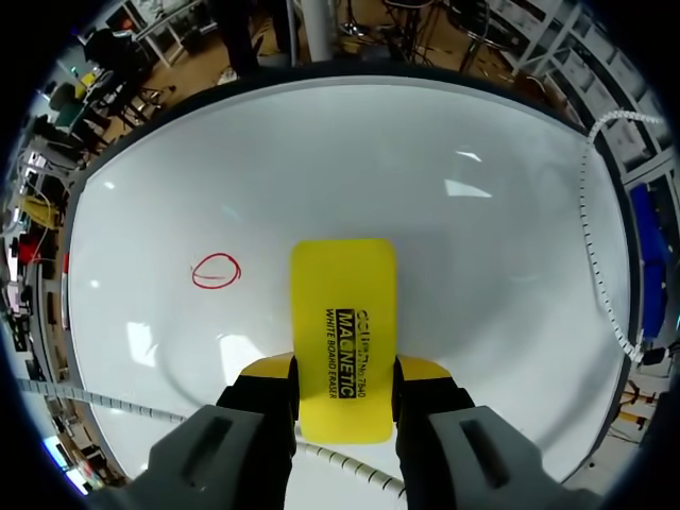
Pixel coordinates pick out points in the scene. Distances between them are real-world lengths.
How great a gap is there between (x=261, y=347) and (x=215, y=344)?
0.119 feet

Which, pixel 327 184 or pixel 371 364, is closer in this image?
pixel 371 364

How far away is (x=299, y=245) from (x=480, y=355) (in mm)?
131

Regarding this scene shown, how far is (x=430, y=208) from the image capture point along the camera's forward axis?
0.433ft

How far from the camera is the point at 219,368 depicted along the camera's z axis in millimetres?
122

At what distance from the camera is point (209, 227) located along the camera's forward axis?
0.135m

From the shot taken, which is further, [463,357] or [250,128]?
[250,128]

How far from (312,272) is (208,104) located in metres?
0.215

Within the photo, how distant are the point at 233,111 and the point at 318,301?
0.185 metres

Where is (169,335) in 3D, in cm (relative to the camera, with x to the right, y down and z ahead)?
(-13.5, 5.8, 12.6)

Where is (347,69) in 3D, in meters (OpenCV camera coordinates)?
(0.002, -0.175, 0.151)

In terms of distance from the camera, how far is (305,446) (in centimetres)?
11.3

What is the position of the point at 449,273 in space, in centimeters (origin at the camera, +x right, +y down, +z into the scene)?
(6.4, 0.8, 12.6)

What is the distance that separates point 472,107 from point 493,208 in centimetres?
10.3

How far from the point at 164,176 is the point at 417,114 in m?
0.225

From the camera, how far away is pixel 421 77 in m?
0.149

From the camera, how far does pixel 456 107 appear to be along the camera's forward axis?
5.65 inches

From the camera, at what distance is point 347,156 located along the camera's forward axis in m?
0.138

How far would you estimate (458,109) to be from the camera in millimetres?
143

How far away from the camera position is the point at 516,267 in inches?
4.94

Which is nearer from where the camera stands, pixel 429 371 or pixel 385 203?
pixel 429 371

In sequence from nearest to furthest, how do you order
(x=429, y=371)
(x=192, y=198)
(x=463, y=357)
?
(x=429, y=371) < (x=463, y=357) < (x=192, y=198)

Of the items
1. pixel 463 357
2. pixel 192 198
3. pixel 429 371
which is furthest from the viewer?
pixel 192 198
